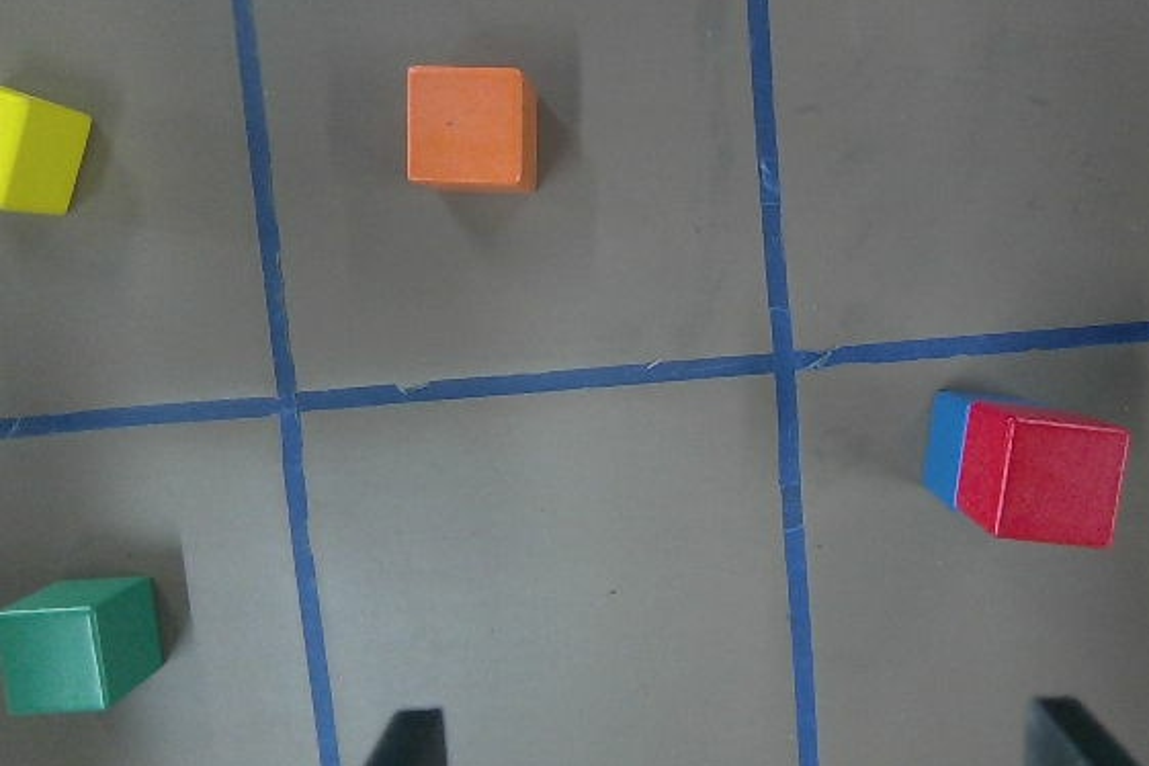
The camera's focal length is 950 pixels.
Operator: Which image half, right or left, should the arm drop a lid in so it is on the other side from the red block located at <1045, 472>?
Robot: left
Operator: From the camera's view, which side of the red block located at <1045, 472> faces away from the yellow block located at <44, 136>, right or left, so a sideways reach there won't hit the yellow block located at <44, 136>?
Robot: right
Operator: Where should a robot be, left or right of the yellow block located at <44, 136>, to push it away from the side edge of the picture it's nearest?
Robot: left
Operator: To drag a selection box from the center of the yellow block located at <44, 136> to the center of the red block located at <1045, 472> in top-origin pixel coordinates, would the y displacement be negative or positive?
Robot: positive
